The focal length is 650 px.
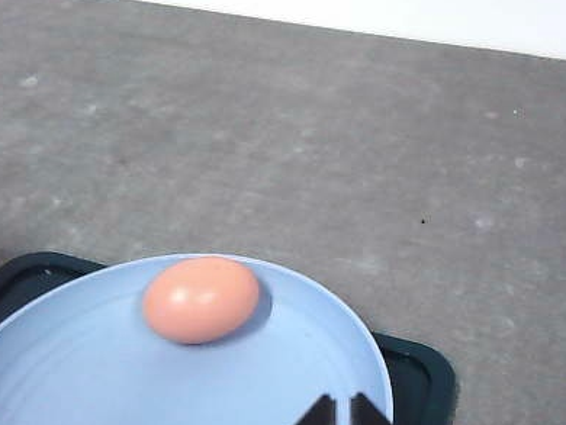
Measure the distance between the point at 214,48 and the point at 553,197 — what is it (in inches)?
14.11

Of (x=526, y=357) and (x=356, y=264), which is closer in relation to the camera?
(x=526, y=357)

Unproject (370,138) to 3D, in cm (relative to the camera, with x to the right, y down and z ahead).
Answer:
(6.9, -5.8, 51.7)

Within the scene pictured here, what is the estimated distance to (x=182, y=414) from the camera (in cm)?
31.2

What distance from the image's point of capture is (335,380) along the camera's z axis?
1.035 feet

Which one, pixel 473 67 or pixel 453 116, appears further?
pixel 473 67

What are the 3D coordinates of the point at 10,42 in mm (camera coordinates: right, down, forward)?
(-258, -161, 670)

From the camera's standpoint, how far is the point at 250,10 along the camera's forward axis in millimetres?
711

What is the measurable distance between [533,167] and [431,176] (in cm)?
7.8

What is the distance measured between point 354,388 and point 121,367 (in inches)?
4.65

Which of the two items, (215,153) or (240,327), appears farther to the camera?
(215,153)

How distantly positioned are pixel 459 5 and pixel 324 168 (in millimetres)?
258

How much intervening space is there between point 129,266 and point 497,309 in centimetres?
20.7

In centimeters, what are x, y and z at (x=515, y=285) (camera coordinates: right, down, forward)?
(14.0, 4.3, 38.2)

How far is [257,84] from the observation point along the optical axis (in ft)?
1.95

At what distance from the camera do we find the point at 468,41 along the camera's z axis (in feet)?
2.12

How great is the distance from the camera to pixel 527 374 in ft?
1.08

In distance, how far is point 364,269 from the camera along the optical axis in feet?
1.31

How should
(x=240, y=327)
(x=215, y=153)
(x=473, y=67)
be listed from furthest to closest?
(x=473, y=67) → (x=215, y=153) → (x=240, y=327)

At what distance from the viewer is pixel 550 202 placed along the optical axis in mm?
444

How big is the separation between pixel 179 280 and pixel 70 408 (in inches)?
3.06

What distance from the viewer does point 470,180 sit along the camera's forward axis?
0.47 m

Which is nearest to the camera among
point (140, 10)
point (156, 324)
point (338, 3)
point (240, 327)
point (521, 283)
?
point (156, 324)
